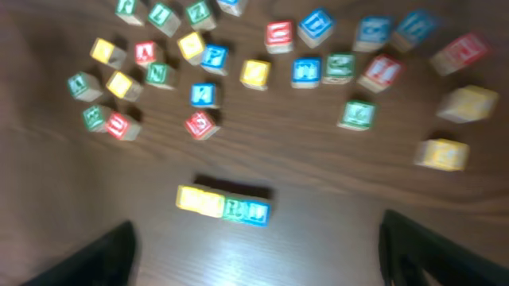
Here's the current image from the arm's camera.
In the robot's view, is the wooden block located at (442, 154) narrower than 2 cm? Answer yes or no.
no
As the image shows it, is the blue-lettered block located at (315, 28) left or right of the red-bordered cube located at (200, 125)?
right
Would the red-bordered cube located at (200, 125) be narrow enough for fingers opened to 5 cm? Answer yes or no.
yes
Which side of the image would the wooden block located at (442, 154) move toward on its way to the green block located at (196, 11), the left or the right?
left
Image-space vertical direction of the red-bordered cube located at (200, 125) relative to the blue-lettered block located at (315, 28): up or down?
down
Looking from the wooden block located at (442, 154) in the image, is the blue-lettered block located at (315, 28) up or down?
up
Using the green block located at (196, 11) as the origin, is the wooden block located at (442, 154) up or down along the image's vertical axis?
down
